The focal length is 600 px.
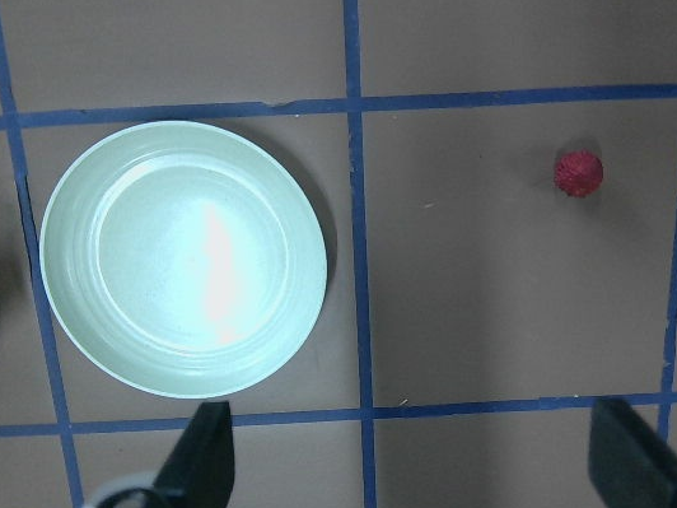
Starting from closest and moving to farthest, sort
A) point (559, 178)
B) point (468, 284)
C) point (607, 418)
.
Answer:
point (607, 418), point (559, 178), point (468, 284)

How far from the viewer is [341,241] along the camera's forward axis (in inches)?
17.45

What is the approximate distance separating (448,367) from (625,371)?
142mm

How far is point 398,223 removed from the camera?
0.44m

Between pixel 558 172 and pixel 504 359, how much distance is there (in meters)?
0.15

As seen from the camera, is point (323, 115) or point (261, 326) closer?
point (323, 115)

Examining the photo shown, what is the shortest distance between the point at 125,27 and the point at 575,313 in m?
0.39

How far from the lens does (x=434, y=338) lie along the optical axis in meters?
0.46

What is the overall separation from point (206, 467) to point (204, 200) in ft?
1.08

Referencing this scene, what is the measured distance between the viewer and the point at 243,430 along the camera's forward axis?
1.578ft

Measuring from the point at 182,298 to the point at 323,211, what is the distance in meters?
0.12

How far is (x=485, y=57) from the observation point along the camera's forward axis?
1.347 feet

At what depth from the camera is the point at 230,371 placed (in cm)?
45.4

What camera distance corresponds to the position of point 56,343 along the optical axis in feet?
1.53

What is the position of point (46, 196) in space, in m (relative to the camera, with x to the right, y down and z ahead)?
(-0.211, -0.041, 0.442)

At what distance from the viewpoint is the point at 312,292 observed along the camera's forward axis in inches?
17.17

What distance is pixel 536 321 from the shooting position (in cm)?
45.5

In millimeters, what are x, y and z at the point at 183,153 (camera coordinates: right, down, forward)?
(-107, -70, 421)

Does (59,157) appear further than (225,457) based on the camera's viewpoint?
Yes

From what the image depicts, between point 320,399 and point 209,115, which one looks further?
point 320,399

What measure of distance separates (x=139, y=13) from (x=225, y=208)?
5.57 inches

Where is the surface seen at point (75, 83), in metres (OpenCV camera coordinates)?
(-0.181, -0.118, 0.423)

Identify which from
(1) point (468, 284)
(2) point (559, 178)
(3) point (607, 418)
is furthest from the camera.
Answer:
(1) point (468, 284)
